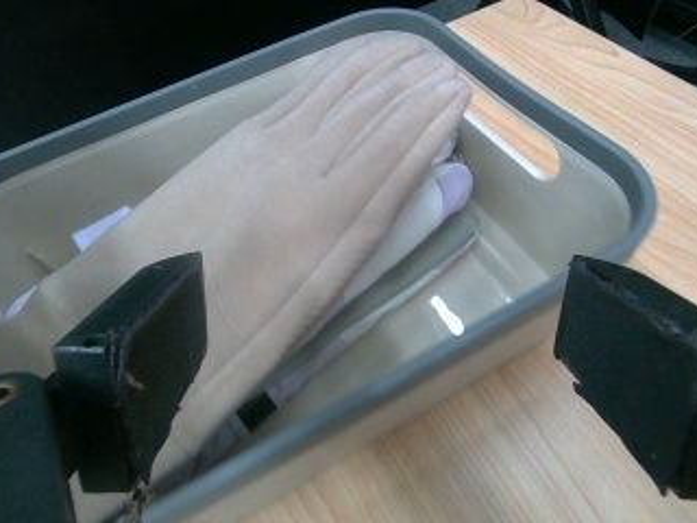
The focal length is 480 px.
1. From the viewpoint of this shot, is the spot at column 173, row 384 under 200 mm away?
Yes.
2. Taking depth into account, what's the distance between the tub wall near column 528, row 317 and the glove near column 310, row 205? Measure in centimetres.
9.0
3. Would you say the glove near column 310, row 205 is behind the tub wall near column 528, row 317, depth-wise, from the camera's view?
Yes.
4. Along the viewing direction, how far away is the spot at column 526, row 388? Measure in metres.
0.226
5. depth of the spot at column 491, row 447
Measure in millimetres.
213
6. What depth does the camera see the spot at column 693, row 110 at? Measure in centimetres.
32.5
